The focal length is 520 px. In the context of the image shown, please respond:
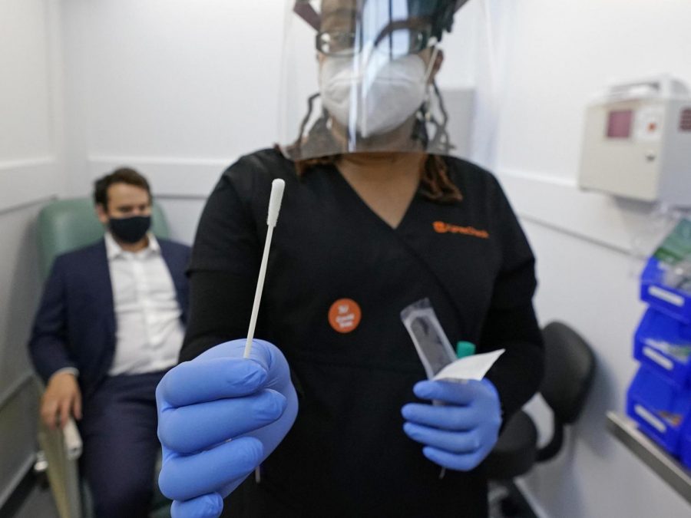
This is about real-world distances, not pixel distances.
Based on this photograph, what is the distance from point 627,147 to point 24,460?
6.82ft

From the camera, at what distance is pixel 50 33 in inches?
76.3

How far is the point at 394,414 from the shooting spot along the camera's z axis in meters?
0.71

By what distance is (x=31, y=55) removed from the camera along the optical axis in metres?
1.80

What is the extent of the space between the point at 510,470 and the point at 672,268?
68 cm

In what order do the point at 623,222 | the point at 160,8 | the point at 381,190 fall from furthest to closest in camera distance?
the point at 160,8, the point at 623,222, the point at 381,190

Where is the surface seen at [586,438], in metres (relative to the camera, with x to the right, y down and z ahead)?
(0.67, 0.50, 1.45)

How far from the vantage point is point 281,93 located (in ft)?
2.78

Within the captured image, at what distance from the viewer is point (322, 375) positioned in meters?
0.69

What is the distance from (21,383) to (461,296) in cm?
168

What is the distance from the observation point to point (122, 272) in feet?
5.44

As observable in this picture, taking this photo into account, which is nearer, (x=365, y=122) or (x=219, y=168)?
(x=365, y=122)

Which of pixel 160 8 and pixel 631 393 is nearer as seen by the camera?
pixel 631 393

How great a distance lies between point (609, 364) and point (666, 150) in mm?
575

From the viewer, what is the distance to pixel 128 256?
169 centimetres

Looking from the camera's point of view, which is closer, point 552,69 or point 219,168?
point 552,69

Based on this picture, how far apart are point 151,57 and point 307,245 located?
1737 mm

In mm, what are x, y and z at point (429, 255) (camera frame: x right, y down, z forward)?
(116, -5, 720)

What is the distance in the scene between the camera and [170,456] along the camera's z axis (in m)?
0.46

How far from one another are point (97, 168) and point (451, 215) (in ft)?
6.02

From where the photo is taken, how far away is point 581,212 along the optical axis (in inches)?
56.6

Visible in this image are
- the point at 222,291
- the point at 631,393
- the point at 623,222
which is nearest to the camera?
the point at 222,291

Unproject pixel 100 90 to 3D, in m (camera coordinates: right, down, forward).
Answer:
(-0.98, -0.68, 2.09)
